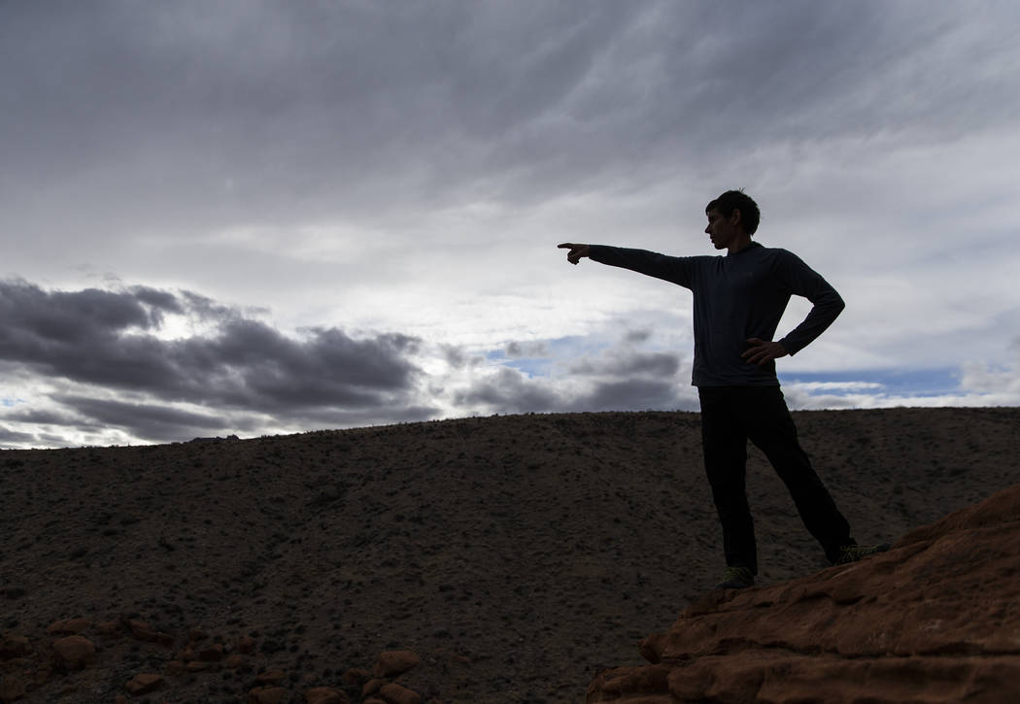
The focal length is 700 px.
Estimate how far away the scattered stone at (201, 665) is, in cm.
633.2
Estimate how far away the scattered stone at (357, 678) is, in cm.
610.9
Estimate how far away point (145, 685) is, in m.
6.070
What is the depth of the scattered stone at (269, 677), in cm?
611.3
